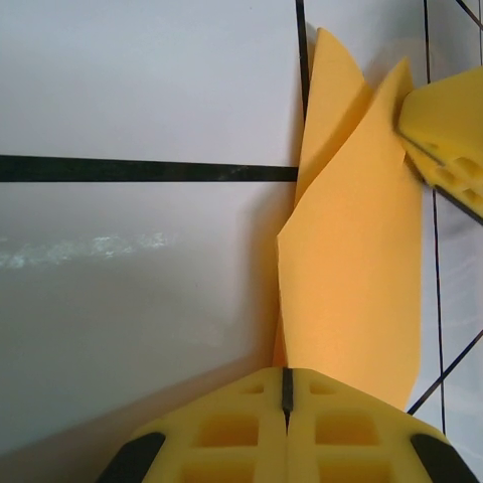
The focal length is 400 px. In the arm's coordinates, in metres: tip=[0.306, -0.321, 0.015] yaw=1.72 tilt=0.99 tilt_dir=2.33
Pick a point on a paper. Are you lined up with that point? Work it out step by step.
Paper: pixel (349, 238)
Going straight down, the gripper lands at: (261, 381)
Error right in the picture ≈ 0.037 m
Error up in the picture ≈ 0.037 m
Picture right, in the arm's axes = (cos(yaw), sin(yaw)) = (cos(1.72), sin(1.72)) = (-0.149, 0.989)
Picture up, in the arm's axes = (-sin(yaw), cos(yaw)) = (-0.989, -0.149)
Move = error right · picture right + error up · picture up = 0.037 · (-0.149, 0.989) + 0.037 · (-0.989, -0.149) = (-0.042, 0.031) m
Goal = tip + move = (0.306, -0.321) + (-0.042, 0.031) = (0.264, -0.290) m
Distance to move = √((-0.042)² + 0.031²) = 0.052 m
Lined up (within 0.02 m)? 0.052 ≥ 0.02, so no
